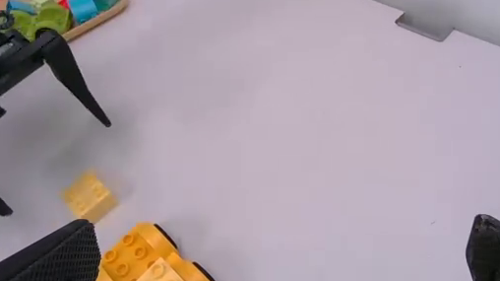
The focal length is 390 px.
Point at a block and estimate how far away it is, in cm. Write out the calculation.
Position in the image: (91, 200)
Endpoints: (73, 182), (103, 215)
Span in pixels = sqrt((103 - 73)^2 + (215 - 182)^2) = 45 px
True span: about 4.0 cm
Distance = focal length * true span / span in pixels = 390 * 4.0 / 45 = 34.7 cm
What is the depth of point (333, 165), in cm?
35.0
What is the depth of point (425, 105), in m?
0.387
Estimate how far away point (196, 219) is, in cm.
32.6
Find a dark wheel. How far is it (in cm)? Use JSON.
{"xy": [197, 265], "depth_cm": 27.5}
